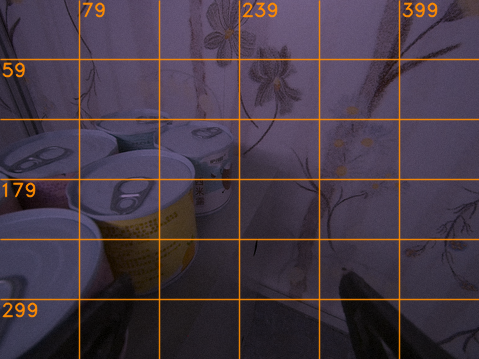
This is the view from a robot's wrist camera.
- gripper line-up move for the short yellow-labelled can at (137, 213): left 0.049 m / up 0.019 m
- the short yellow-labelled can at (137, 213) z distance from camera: 0.107 m
